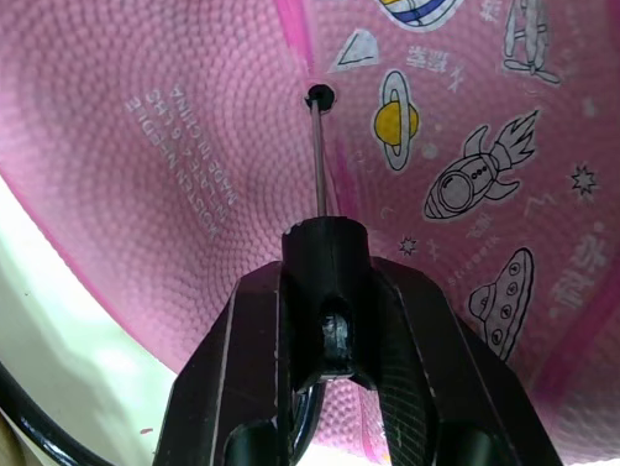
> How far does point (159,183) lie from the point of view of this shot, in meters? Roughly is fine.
0.09
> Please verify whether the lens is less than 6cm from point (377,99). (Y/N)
N
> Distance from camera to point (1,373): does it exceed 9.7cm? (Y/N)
Y
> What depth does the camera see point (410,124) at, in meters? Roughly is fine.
0.10
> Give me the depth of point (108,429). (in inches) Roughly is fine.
6
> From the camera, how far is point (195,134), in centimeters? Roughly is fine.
10
